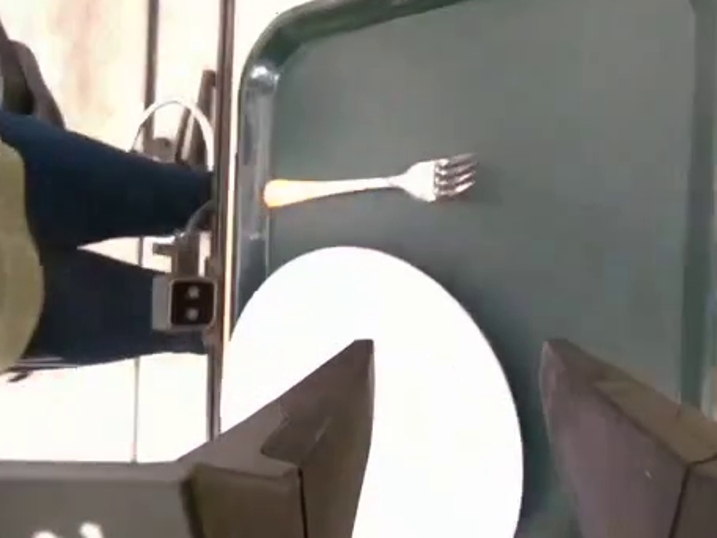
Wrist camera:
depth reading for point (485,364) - 30 centimeters
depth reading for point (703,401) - 24 centimeters
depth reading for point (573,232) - 29 centimeters
